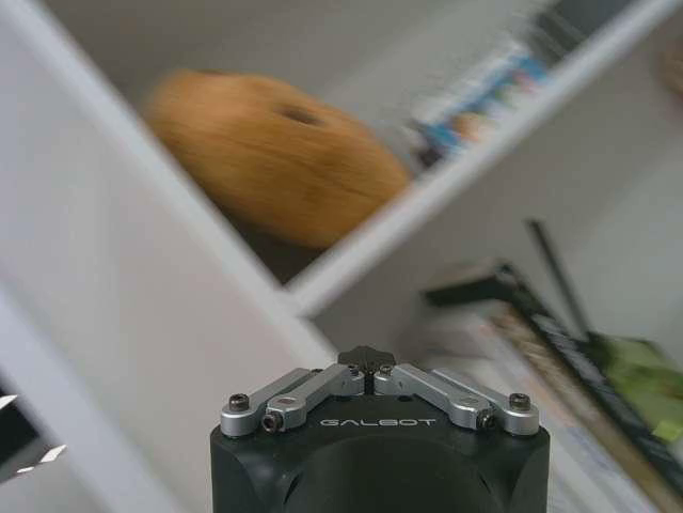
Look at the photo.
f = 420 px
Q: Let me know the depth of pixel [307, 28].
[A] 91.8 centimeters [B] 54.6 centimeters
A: [B] 54.6 centimeters
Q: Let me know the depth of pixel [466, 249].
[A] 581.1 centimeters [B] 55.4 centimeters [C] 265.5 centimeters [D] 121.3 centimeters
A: [B] 55.4 centimeters
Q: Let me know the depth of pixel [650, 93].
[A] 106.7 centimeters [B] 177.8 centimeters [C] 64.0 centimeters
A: [C] 64.0 centimeters
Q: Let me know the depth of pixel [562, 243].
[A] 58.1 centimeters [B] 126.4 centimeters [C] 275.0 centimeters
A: [A] 58.1 centimeters
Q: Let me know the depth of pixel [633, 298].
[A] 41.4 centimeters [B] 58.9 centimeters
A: [B] 58.9 centimeters
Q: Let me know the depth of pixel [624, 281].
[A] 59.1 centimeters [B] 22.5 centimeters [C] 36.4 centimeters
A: [A] 59.1 centimeters
